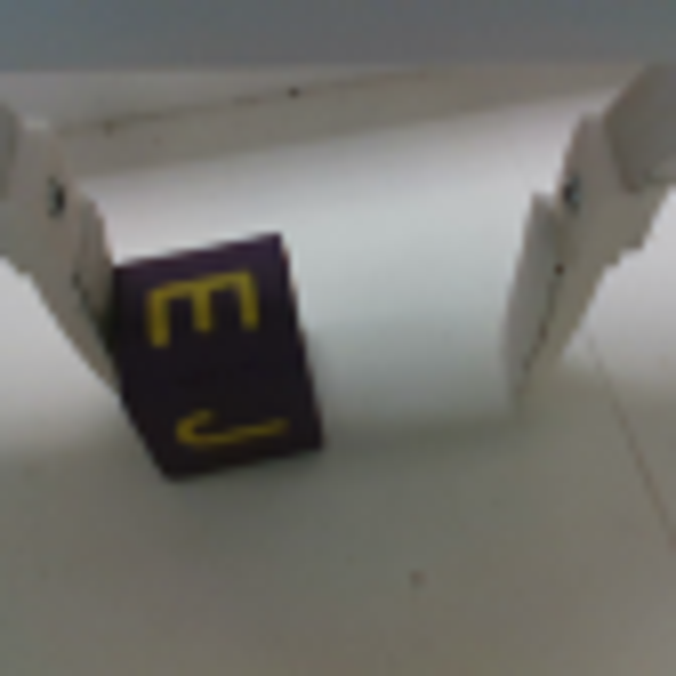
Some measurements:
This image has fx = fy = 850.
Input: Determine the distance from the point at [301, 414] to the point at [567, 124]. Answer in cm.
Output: About 11.8 cm.
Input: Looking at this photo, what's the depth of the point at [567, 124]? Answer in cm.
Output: About 23.1 cm.
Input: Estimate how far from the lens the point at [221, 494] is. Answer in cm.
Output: About 17.6 cm.
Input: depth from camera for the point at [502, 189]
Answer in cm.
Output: About 21.9 cm.
